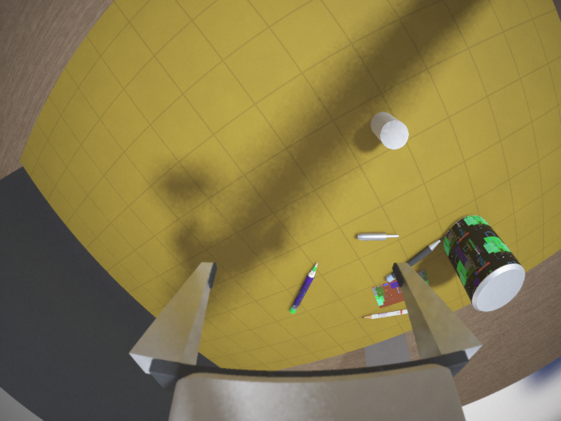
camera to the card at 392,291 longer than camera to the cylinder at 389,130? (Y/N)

Y

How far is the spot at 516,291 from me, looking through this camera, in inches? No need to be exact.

Around 9 inches

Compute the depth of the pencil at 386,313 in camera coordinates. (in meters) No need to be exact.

Around 0.40 meters

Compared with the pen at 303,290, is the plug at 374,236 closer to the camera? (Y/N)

Y

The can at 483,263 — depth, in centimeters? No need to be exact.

Around 24 centimeters

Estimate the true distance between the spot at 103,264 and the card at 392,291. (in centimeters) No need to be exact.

Around 51 centimeters

